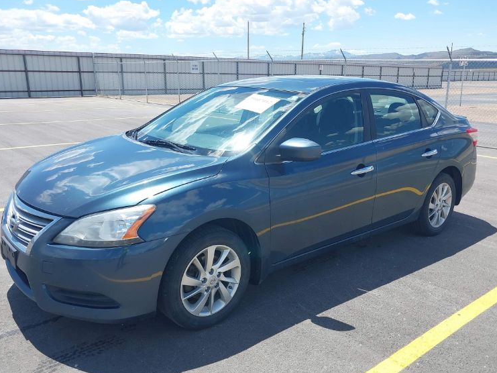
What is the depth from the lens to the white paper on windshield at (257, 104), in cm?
402.0
